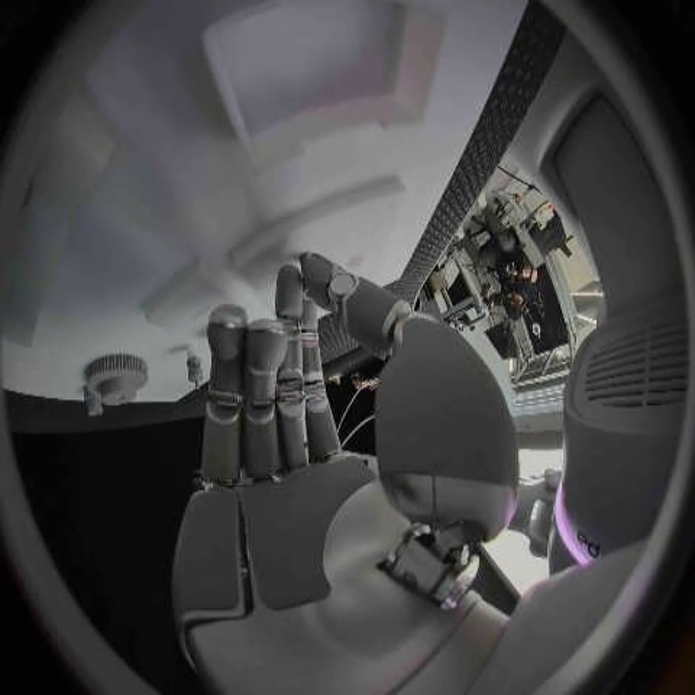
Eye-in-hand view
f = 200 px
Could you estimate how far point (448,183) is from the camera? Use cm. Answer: Maybe 12.0 cm.
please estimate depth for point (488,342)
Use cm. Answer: I'd estimate 247.9 cm.
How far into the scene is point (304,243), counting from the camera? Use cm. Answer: I'd say 11.5 cm.
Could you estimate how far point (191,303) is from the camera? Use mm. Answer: Estimated at 106 mm.
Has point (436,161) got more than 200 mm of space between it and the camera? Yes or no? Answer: No
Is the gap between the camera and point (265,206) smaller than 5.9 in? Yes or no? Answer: Yes
